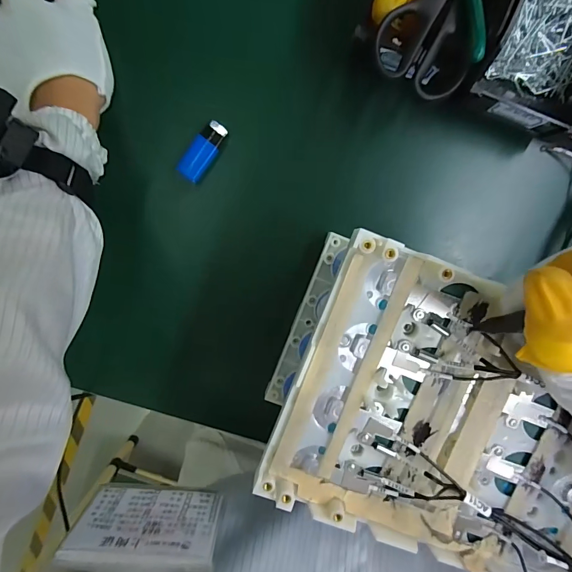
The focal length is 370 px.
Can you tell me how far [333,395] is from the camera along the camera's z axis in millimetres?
226

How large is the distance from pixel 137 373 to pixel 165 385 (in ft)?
0.12

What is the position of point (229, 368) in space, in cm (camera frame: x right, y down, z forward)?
(-7.2, 10.5, 46.4)

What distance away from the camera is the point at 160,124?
39.7 centimetres

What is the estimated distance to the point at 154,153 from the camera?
0.40 m

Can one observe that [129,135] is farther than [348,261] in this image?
Yes

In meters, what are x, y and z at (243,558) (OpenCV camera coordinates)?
(-0.027, 0.176, 0.233)

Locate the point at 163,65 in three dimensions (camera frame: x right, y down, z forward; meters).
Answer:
(-0.128, -0.230, 0.390)

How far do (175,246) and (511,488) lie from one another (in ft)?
1.23

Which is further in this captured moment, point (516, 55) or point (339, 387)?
point (516, 55)

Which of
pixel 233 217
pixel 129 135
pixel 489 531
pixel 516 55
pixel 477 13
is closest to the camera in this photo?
pixel 489 531

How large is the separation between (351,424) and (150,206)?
30.3cm

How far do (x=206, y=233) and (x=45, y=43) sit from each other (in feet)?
0.73

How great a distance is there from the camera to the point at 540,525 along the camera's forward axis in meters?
0.24

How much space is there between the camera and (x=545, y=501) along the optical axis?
234mm

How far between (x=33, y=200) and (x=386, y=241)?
223 mm

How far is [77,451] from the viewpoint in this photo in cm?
123.6

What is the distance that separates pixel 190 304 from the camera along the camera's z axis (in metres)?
0.43

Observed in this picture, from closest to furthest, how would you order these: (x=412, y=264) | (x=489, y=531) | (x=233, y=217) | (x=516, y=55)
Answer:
(x=412, y=264), (x=489, y=531), (x=516, y=55), (x=233, y=217)

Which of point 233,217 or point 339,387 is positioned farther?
point 233,217

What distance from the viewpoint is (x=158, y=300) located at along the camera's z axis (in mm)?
406

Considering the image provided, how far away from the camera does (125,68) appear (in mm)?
358

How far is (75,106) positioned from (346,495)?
35.3cm
